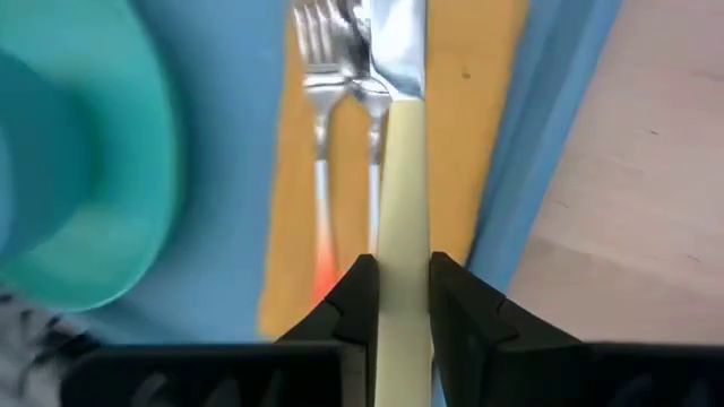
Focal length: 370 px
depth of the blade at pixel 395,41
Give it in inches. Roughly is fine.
approximately 7 inches
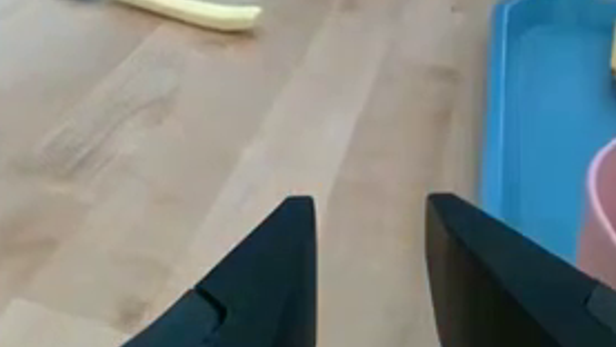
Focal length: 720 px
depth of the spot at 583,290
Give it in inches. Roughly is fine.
approximately 3 inches
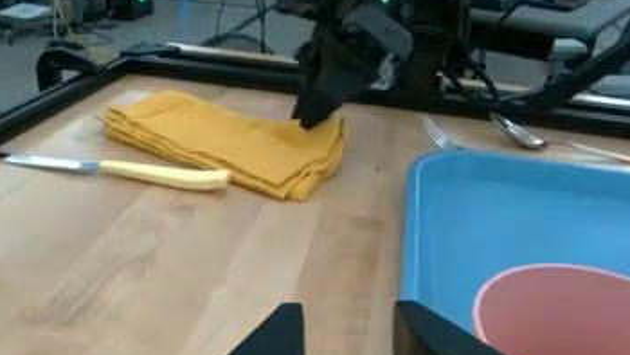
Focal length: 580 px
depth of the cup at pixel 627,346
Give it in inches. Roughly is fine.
approximately 8 inches
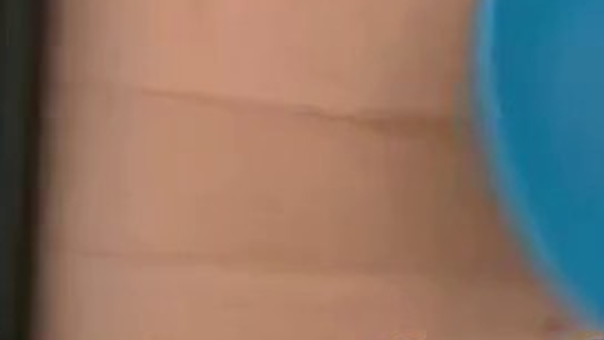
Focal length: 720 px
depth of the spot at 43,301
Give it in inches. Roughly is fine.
approximately 8 inches
